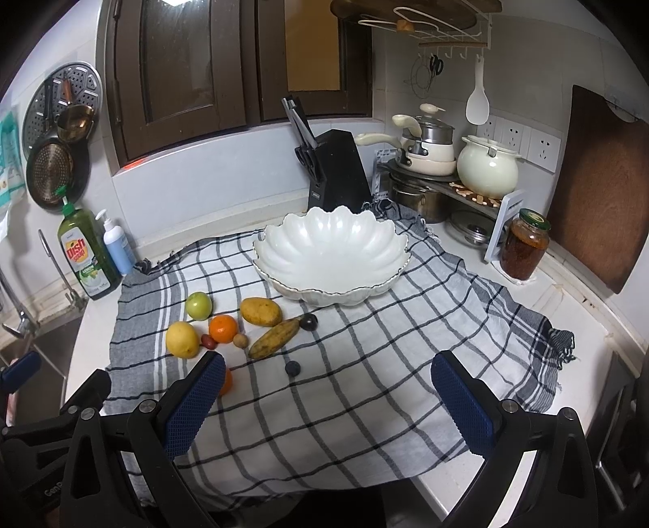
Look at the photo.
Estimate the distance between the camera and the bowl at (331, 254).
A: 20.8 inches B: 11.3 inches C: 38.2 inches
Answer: A
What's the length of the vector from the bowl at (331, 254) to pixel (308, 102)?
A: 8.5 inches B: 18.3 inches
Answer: B
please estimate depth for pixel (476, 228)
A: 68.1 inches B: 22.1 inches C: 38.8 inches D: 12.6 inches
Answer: B
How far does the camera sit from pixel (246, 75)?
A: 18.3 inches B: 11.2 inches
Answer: A
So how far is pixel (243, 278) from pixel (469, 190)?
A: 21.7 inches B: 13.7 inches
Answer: A
